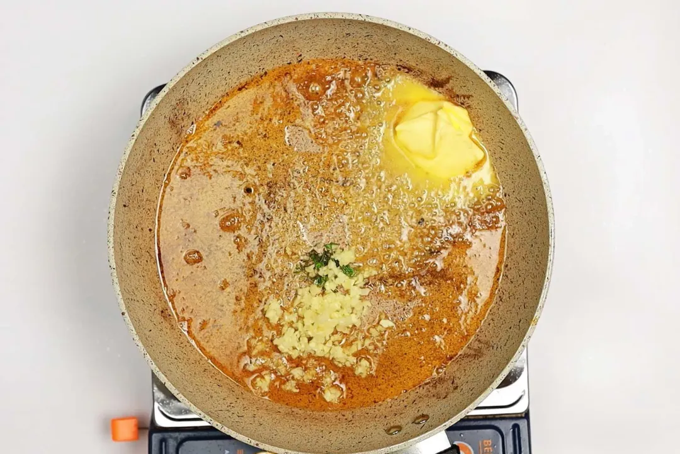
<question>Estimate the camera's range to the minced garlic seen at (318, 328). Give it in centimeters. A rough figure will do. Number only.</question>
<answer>60</answer>
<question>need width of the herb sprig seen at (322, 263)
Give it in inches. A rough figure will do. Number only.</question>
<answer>1</answer>
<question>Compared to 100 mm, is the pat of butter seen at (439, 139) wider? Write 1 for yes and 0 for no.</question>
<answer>0</answer>
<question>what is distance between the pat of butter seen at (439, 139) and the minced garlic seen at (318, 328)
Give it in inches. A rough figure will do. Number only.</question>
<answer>6</answer>
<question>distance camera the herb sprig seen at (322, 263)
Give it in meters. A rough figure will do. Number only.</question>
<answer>0.61</answer>
